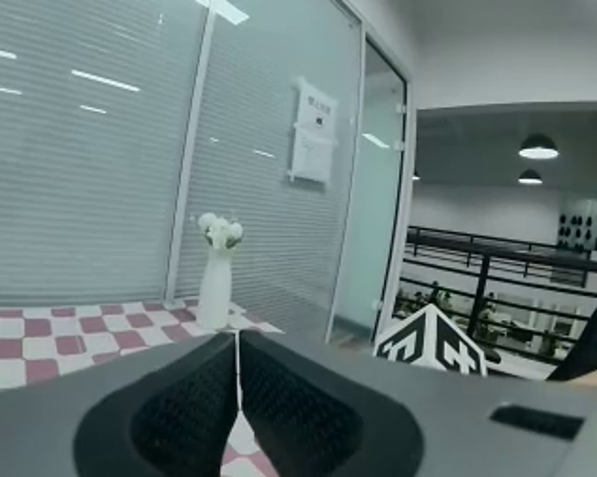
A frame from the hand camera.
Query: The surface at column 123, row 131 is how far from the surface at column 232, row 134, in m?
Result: 0.41 m
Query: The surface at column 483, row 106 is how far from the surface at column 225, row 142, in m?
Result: 2.28 m
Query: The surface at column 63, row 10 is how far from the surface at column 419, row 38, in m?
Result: 2.93 m
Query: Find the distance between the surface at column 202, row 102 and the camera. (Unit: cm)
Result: 85 cm
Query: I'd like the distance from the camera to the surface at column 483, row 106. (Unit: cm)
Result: 211 cm
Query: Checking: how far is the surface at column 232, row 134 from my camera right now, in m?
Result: 0.98 m
